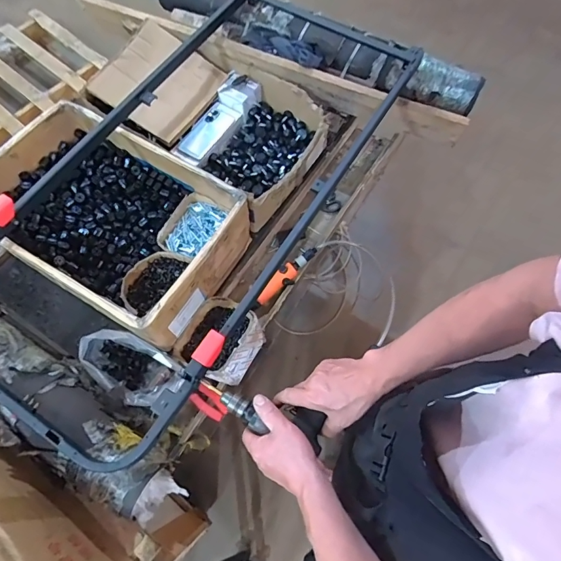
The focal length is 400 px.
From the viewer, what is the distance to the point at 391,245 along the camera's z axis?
6.127ft

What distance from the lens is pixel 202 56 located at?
1056 mm

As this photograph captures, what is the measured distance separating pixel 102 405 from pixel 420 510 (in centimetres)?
56.3

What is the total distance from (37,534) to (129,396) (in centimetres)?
24.7

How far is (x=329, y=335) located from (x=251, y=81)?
0.961m

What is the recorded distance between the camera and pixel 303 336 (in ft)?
5.206

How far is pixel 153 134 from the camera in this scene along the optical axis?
3.234 feet

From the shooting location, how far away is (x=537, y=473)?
0.284 metres

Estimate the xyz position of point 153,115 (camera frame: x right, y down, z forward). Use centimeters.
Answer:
(-31.3, -40.5, 98.0)

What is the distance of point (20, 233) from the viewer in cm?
88.5

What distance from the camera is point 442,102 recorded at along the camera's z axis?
3.126 ft

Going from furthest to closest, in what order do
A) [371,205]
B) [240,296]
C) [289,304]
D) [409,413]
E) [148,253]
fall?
[371,205] > [289,304] > [240,296] > [148,253] > [409,413]

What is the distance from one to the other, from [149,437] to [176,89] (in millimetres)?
839

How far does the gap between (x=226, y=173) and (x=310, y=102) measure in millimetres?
271

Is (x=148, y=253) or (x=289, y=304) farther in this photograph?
(x=289, y=304)

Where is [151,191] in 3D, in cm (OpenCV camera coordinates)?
(-30.9, -21.3, 95.2)

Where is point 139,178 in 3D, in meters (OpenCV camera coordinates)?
(-0.340, -0.246, 0.961)

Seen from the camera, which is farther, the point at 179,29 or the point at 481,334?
the point at 179,29

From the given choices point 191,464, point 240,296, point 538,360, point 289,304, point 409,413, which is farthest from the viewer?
point 289,304

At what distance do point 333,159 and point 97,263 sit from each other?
681 millimetres

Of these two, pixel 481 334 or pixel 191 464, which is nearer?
pixel 481 334

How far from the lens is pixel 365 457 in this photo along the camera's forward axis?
538 millimetres

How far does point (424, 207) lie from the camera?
1834 mm
